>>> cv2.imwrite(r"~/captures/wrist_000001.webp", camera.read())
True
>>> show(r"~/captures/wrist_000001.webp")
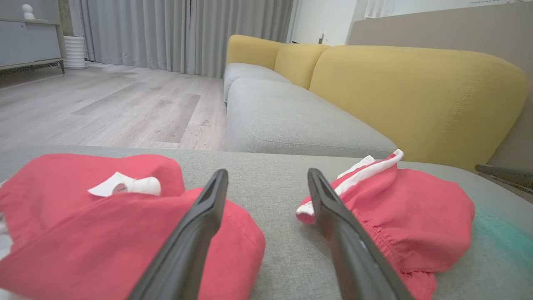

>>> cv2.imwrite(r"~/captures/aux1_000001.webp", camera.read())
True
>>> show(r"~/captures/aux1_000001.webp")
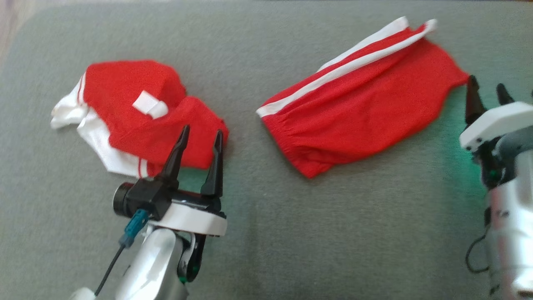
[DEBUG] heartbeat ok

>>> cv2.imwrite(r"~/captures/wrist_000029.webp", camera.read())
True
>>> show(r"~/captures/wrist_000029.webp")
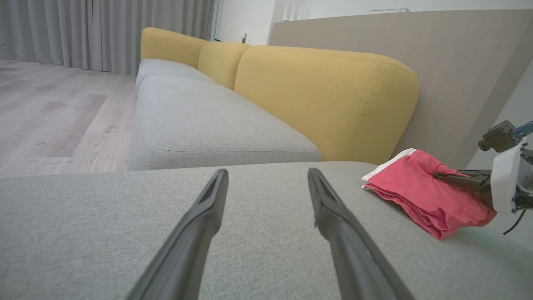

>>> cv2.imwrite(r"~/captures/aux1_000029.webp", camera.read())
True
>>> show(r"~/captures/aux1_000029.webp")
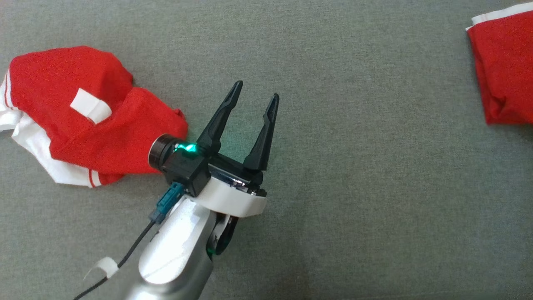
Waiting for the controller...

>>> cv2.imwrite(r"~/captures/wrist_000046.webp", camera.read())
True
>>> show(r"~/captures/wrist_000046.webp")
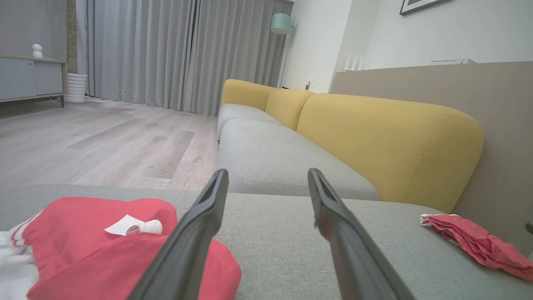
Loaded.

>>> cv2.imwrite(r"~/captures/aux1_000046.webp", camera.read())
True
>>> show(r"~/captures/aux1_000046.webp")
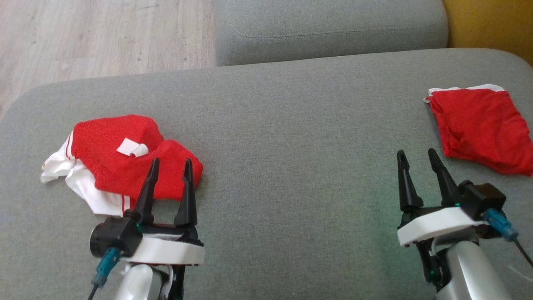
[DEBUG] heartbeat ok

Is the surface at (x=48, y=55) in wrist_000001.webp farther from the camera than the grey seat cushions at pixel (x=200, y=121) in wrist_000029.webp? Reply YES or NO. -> YES
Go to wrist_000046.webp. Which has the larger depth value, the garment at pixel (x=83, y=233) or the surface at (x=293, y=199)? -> the surface at (x=293, y=199)
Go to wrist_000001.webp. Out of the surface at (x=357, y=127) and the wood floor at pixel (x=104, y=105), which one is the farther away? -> the wood floor at pixel (x=104, y=105)
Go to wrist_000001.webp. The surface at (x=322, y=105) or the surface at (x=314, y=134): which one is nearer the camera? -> the surface at (x=314, y=134)
